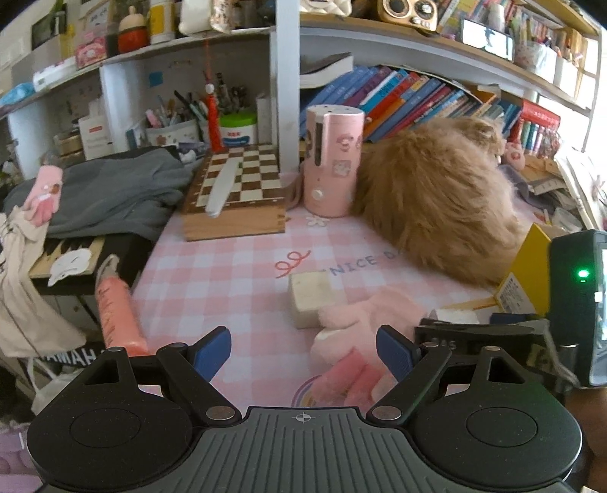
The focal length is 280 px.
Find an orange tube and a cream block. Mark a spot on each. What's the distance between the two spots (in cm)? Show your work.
Orange tube: pixel (116, 315), depth ≈ 23.5 cm
Cream block: pixel (310, 300), depth ≈ 27.8 cm
Gap across the image ≈ 19.6 cm
Depth gap = 27.8 − 23.5 = 4.3 cm
Distance = √(gap across the image² + depth gap²) = √(19.6² + 4.3²) = 20.1 cm
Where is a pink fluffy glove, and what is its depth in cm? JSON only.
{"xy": [360, 322], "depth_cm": 25.8}
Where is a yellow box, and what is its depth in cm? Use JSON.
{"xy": [526, 266], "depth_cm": 25.3}
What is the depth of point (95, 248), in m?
0.351
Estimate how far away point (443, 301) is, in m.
0.314
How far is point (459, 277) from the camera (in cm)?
33.4
